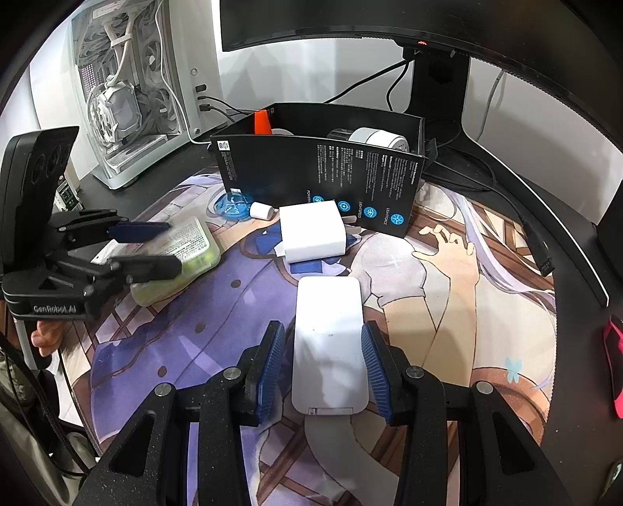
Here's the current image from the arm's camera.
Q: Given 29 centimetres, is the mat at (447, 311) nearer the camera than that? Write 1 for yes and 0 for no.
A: 1
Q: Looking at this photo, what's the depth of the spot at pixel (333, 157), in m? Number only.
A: 0.153
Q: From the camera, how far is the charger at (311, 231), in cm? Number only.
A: 15.5
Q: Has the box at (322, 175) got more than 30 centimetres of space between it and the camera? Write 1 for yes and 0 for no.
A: 0
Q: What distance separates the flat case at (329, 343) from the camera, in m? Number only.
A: 0.128
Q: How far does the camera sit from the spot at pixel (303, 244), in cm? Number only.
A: 15.4
